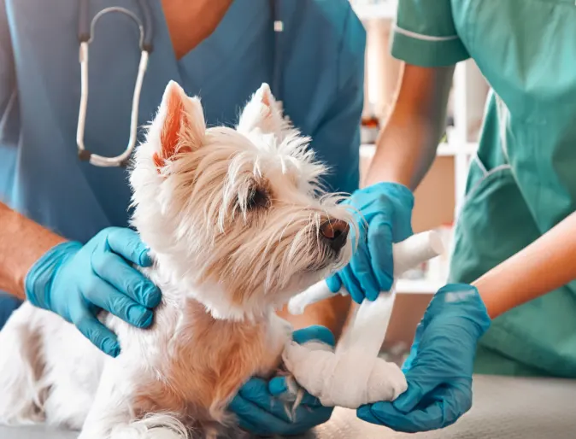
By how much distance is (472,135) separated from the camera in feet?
7.99

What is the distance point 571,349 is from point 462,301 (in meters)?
0.33

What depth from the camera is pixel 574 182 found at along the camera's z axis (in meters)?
1.07

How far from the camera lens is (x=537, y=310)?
1.16 meters

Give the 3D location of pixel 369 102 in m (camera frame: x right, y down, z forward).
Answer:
(0.31, -0.45, 2.63)

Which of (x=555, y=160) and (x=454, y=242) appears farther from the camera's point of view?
(x=454, y=242)

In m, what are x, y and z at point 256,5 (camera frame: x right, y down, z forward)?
(-0.05, -0.36, 1.14)

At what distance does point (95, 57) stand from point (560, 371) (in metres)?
0.92

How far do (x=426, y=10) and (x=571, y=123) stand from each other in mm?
326

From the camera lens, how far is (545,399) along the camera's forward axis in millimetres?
1017

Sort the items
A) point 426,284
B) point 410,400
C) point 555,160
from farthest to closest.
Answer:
point 426,284, point 555,160, point 410,400

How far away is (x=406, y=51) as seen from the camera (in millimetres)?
1228

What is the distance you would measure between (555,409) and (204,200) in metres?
0.59

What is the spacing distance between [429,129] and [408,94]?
3.1 inches

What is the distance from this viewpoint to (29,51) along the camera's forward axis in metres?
1.05

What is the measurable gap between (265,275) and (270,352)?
0.13 metres

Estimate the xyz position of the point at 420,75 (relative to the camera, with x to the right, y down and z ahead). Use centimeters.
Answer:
(24, -26, 126)

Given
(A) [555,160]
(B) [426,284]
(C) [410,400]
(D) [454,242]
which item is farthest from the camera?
(B) [426,284]

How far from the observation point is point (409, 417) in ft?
2.53

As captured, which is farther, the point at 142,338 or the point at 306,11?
the point at 306,11

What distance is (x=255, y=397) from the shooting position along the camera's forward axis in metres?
0.80

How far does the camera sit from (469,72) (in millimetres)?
2369
